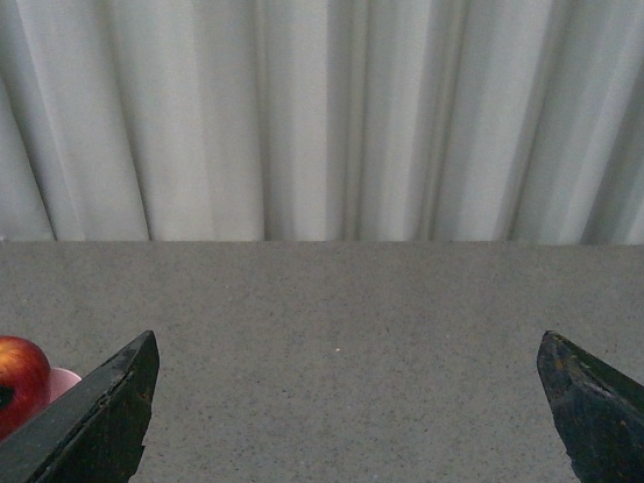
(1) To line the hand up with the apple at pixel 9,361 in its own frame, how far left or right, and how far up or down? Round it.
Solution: To center the apple at pixel 9,361 on the tool axis, the gripper moves 23 cm left and 18 cm down.
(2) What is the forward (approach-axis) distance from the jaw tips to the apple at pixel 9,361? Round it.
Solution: 18 cm.
